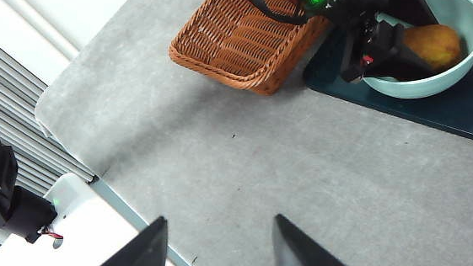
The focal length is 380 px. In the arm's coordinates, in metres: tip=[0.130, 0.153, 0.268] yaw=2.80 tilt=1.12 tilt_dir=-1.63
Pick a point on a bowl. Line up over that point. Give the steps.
Bowl: pixel (456, 11)
Where the gripper would land: below the picture
Gap right in the picture: about 0.150 m
Gap up in the picture: about 0.273 m
Picture right, in the arm's axes = (cos(yaw), sin(yaw)) = (cos(2.80), sin(2.80)) = (-0.942, 0.335)
Picture up, in the arm's axes = (-sin(yaw), cos(yaw)) = (-0.335, -0.942)
Move = gap right * picture right + gap up * picture up = 0.150 * (-0.942, 0.335) + 0.273 * (-0.335, -0.942) = (-0.233, -0.207) m
New position = tip + move = (0.130, 0.153) + (-0.233, -0.207) = (-0.103, -0.054) m
Distance to move = sqrt((-0.233)^2 + (-0.207)^2) = 0.312 m
Lined up before moving (within 0.02 m)? 0.312 >= 0.02, so no
